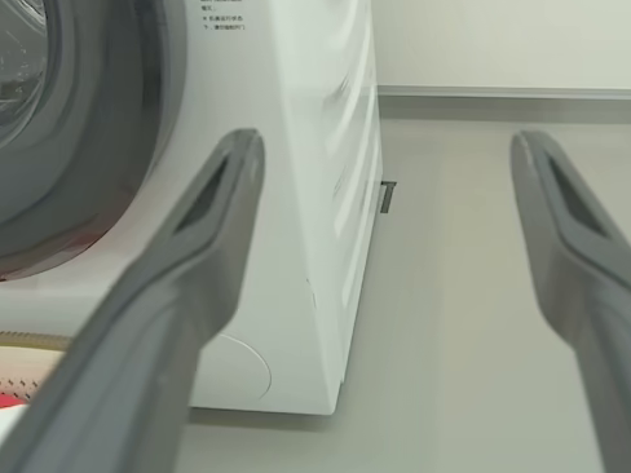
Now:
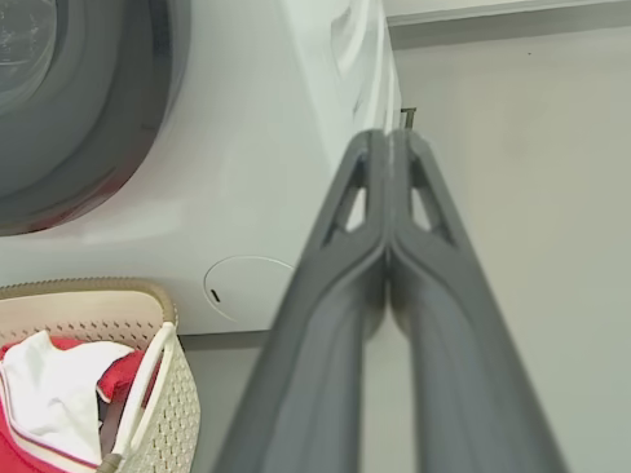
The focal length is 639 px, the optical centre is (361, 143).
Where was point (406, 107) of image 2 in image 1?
[386, 181]
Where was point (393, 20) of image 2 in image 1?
[385, 90]
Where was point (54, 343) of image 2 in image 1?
out of view
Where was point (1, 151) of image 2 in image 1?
out of view
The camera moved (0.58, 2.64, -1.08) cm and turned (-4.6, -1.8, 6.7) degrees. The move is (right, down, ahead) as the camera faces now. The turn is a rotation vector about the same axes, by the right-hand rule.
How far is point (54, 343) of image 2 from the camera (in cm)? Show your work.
Same point in image 1: out of view, so can't triangulate
Estimated depth ≈ 58.8 cm
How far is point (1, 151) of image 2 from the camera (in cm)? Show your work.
Same point in image 1: out of view, so can't triangulate
Estimated depth ≈ 49.3 cm
